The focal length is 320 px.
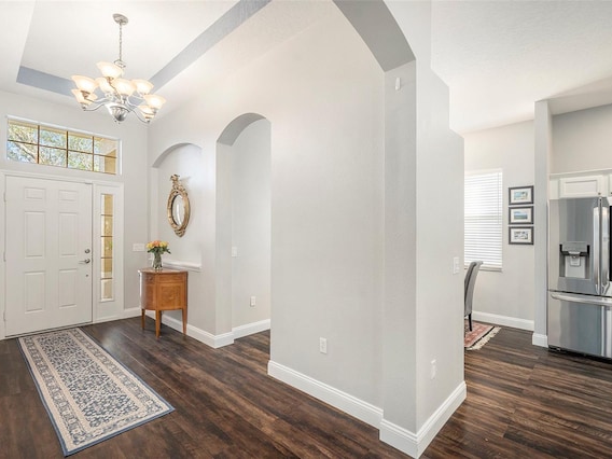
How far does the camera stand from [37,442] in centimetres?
215

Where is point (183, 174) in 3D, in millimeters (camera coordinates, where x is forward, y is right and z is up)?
(4780, -1813, 822)

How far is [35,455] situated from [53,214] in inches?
141

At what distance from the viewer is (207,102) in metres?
4.13

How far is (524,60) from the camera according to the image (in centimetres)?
304

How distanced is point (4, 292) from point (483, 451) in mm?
5544

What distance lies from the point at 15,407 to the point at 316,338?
96.0 inches

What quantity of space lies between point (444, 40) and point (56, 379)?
4.68 meters

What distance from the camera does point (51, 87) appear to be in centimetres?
428

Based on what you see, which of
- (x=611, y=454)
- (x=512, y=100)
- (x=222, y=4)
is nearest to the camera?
(x=611, y=454)

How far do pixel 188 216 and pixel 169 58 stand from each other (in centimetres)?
198

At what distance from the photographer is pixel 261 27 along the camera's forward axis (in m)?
2.87

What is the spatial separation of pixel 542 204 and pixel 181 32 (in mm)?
4499

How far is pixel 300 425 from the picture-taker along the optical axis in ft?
7.62

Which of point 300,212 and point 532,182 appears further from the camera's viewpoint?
point 532,182

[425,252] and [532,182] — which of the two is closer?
[425,252]

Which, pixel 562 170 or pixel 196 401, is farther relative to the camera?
pixel 562 170

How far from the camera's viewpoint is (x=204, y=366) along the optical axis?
3.34m

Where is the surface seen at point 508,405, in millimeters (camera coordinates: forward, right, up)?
(2595, 1640, -1431)

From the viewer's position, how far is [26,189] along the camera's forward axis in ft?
14.4

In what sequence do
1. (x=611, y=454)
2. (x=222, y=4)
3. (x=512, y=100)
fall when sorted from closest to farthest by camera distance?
(x=611, y=454), (x=222, y=4), (x=512, y=100)

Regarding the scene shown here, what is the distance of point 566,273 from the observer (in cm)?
377

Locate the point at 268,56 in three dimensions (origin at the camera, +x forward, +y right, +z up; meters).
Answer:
(3.25, -0.38, 1.75)
